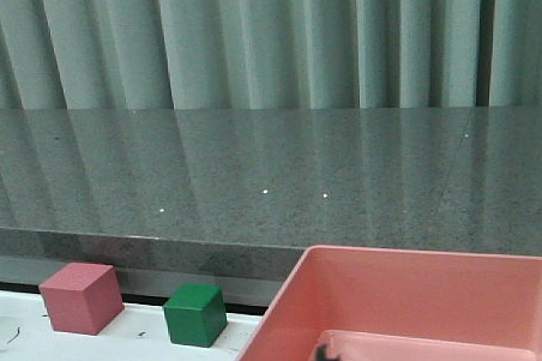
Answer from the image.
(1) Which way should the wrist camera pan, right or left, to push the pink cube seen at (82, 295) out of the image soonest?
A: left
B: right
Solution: B
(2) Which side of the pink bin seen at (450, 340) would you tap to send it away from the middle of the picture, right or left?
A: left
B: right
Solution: A
